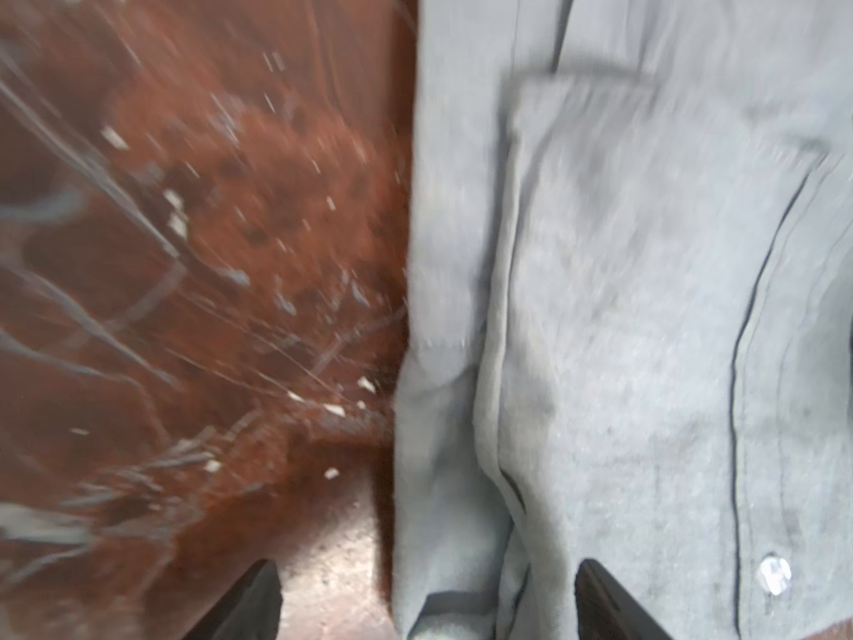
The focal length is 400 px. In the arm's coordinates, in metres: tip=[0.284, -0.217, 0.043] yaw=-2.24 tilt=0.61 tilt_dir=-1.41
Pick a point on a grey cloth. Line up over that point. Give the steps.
Grey cloth: pixel (639, 427)
Spot straight below the gripper: (388, 541)
Error right in the picture ≈ 0.079 m
Error up in the picture ≈ 0.028 m
Picture right, in the arm's axes = (cos(yaw), sin(yaw)) = (cos(-2.24), sin(-2.24)) = (-0.620, -0.784)
Picture up, in the arm's axes = (-sin(yaw), cos(yaw)) = (0.784, -0.620)
Move = error right * picture right + error up * picture up = 0.079 * (-0.620, -0.784) + 0.028 * (0.784, -0.620) = (-0.027, -0.079) m
New position = tip + move = (0.284, -0.217) + (-0.027, -0.079) = (0.257, -0.296) m
Distance to move = sqrt((-0.027)^2 + (-0.079)^2) = 0.083 m
Already lined up (within 0.02 m)? 0.083 >= 0.02, so no
